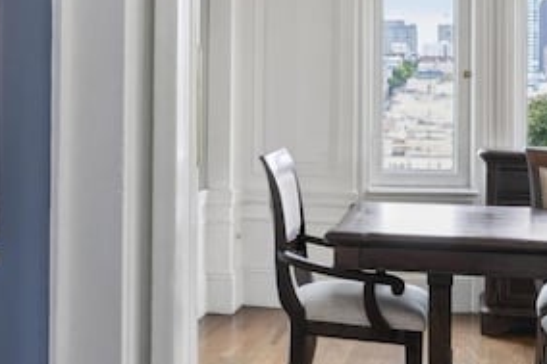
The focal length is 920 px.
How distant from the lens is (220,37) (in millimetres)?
5064

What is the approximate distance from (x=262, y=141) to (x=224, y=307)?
965mm

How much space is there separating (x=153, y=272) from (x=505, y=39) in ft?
13.2

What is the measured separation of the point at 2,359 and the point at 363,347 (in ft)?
10.6

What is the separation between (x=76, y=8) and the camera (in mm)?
1703

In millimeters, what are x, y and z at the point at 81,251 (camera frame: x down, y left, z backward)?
(134, 367, -1745)

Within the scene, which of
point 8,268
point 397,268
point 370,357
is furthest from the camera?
point 370,357

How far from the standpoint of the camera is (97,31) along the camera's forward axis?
170cm

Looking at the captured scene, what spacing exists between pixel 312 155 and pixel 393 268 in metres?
2.11

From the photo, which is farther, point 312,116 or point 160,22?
point 312,116

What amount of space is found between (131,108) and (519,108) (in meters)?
4.08

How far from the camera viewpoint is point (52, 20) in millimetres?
1668

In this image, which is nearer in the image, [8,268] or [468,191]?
[8,268]

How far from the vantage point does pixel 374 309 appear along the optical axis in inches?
130

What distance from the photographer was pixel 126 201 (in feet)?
5.69

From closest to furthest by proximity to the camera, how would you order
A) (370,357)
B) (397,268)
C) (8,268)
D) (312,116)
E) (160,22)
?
(8,268), (160,22), (397,268), (370,357), (312,116)

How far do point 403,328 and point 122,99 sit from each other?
6.22ft

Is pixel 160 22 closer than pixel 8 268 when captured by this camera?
No

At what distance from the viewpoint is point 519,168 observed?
5090 millimetres

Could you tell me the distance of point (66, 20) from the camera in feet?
5.56

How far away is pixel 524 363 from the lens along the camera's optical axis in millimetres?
4512

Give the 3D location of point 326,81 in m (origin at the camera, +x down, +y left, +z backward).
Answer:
(-0.57, -0.30, -5.29)

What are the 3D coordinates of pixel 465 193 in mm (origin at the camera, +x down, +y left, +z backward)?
(58, -1084, -5501)
